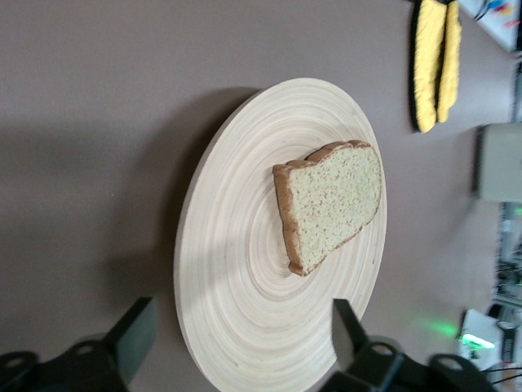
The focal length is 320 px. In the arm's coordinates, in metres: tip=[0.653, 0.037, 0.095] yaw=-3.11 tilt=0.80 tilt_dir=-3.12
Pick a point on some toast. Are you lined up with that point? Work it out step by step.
Toast: pixel (330, 204)
Going straight down, the gripper lands at: (180, 289)
Error right in the picture: about 0.180 m
Error up in the picture: about 0.039 m
Picture right, in the arm's axes = (cos(yaw), sin(yaw)) = (cos(-3.11), sin(-3.11)) = (-1.000, -0.032)
Picture up, in the arm's axes = (-sin(yaw), cos(yaw)) = (0.032, -1.000)
Move = error right * picture right + error up * picture up = 0.180 * (-1.000, -0.032) + 0.039 * (0.032, -1.000) = (-0.179, -0.045) m
Goal = tip + move = (0.653, 0.037) + (-0.179, -0.045) = (0.474, -0.008) m
Distance to move = sqrt((-0.179)^2 + (-0.045)^2) = 0.185 m
Lined up (within 0.02 m)? 0.185 >= 0.02, so no
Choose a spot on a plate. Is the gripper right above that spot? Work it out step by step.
Plate: pixel (236, 245)
Going straight down, the gripper lands at: (180, 289)
Error right in the picture: about 0.067 m
Error up in the picture: about 0.013 m
Picture right, in the arm's axes = (cos(yaw), sin(yaw)) = (cos(-3.11), sin(-3.11)) = (-1.000, -0.032)
Picture up, in the arm's axes = (-sin(yaw), cos(yaw)) = (0.032, -1.000)
Move = error right * picture right + error up * picture up = 0.067 * (-1.000, -0.032) + 0.013 * (0.032, -1.000) = (-0.067, -0.015) m
Goal = tip + move = (0.653, 0.037) + (-0.067, -0.015) = (0.586, 0.022) m
Distance to move = sqrt((-0.067)^2 + (-0.015)^2) = 0.069 m
Lined up (within 0.02 m)? 0.069 >= 0.02, so no
